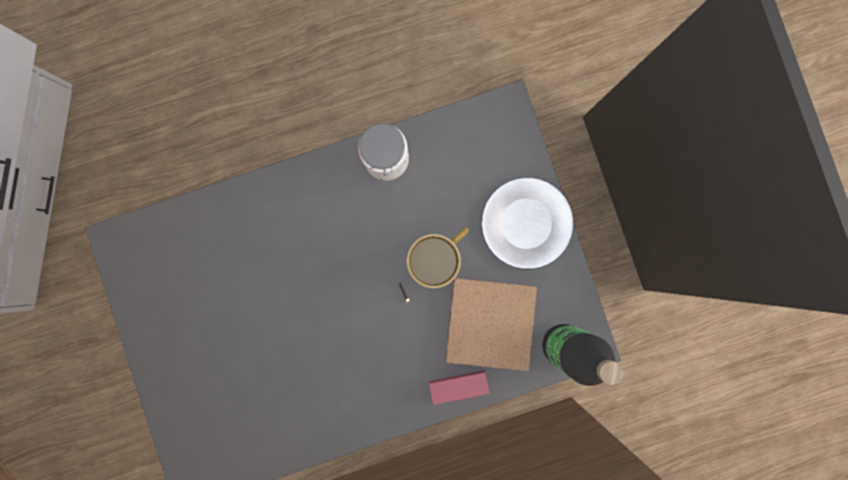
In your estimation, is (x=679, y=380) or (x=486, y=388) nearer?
(x=486, y=388)

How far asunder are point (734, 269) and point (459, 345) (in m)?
0.616

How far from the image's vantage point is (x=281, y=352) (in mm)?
1168

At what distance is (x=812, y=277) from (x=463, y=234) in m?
0.575

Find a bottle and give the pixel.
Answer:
[581,355]

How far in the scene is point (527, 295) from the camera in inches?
45.14

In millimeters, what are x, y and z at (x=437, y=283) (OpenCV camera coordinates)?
(24, 77, 1168)

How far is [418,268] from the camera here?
3.837 ft

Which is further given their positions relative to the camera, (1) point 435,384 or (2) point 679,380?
(2) point 679,380

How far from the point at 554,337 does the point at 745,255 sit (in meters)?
0.465

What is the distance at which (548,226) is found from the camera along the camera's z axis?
117.2cm

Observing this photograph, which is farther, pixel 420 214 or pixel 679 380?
pixel 679 380

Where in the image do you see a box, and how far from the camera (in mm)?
[491,324], 1145 mm

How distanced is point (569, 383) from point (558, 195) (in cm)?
96.3

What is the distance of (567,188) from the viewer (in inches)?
77.98

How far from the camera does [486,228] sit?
3.811 ft

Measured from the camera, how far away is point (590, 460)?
4.639 ft

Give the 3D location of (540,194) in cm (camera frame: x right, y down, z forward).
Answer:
(20.7, -8.1, 116.8)

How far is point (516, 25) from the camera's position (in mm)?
1999
